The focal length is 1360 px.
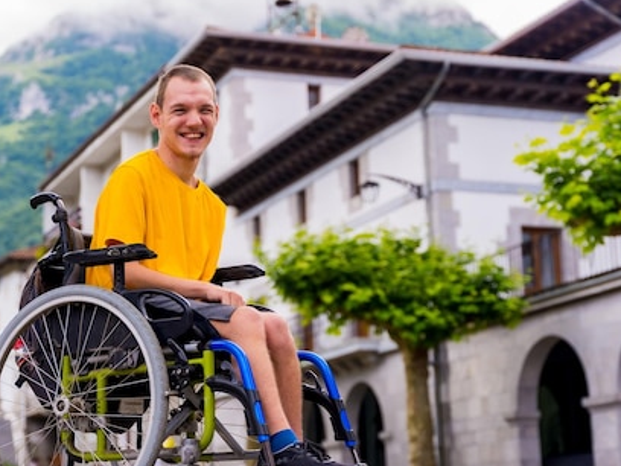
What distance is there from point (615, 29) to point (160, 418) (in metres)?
21.4

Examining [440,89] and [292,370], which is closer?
[292,370]

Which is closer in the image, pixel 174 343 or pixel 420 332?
pixel 174 343

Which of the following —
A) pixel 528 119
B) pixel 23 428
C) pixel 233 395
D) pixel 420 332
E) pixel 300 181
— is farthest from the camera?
pixel 300 181

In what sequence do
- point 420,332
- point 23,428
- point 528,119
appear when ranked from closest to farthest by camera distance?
point 23,428
point 420,332
point 528,119

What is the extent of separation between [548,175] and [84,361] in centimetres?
1200

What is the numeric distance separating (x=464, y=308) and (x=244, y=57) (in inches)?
475

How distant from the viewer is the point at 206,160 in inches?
1360

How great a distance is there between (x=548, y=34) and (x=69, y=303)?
2193 cm

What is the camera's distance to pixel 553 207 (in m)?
15.9

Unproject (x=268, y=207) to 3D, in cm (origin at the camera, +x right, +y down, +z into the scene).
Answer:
(-98, -59, 3180)

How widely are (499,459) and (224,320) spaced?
62.4ft

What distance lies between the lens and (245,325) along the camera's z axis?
14.0 ft

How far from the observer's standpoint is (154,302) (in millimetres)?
4430

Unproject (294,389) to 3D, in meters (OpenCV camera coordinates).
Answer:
(-0.05, 0.50, 4.34)

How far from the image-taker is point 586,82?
24970 millimetres

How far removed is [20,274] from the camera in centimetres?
4836

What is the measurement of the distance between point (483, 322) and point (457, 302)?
0.82m

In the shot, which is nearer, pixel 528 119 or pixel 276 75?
pixel 528 119

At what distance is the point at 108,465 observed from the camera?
456cm

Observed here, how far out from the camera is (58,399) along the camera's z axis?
4.54 metres

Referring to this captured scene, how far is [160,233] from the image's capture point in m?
4.74

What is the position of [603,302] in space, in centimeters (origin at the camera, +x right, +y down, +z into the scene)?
(448, 106, 2082)
